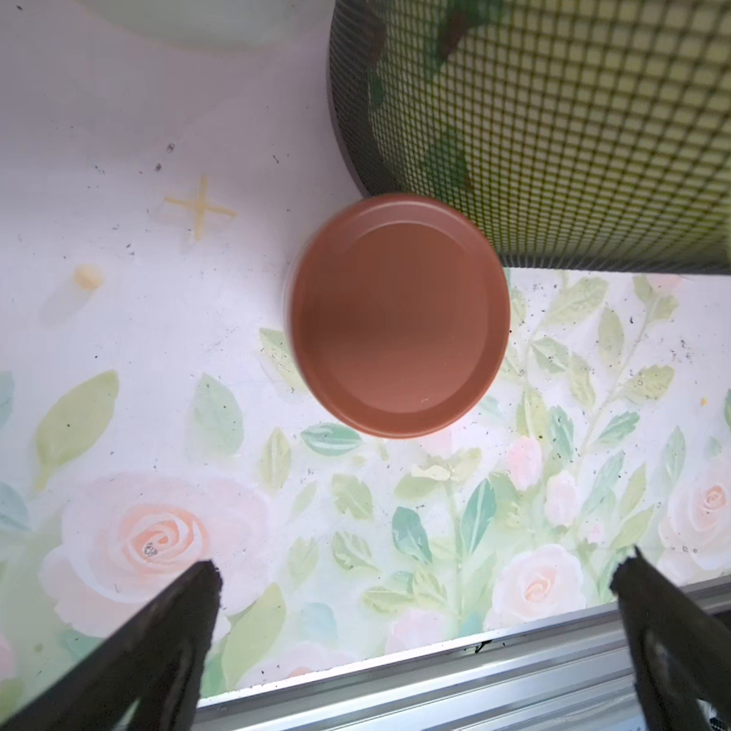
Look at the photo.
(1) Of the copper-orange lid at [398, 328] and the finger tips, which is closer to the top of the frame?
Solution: The copper-orange lid at [398, 328].
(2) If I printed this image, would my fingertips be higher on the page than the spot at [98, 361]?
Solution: No.
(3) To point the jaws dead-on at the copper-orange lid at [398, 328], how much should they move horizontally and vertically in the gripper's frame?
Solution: 9 millimeters to the left and 31 millimeters up.
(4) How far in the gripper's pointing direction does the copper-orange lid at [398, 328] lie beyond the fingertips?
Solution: 68 millimeters.
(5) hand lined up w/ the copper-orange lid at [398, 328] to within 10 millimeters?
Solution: No.
